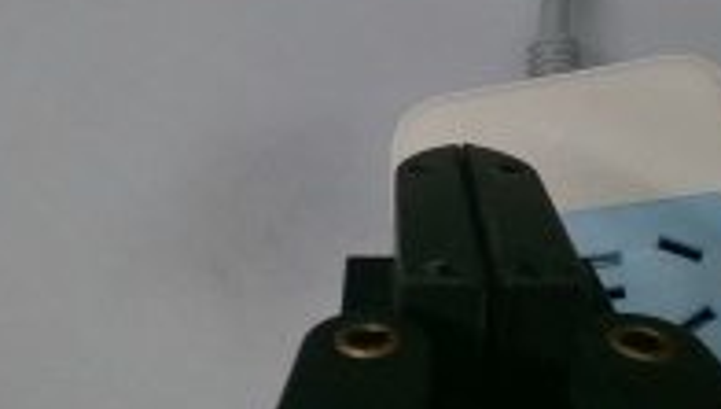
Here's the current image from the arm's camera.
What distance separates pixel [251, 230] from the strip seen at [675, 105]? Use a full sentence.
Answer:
The real-world distance between pixel [251, 230] and the strip seen at [675, 105] is approximately 10.9 centimeters.
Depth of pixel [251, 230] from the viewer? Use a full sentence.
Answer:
The scene depth at pixel [251, 230] is 21.0 centimeters.
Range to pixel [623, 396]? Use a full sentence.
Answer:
In this image, the depth of pixel [623, 396] is roughly 6.6 centimeters.
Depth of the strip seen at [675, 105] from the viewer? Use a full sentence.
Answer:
Seen from the camera, the strip seen at [675, 105] lies at a depth of 15.3 centimeters.
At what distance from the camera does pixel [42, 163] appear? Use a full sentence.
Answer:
The depth of pixel [42, 163] is 25.0 centimeters.
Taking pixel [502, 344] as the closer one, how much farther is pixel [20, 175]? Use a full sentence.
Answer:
Depth-wise, pixel [20, 175] exceeds pixel [502, 344] by 17.4 centimeters.
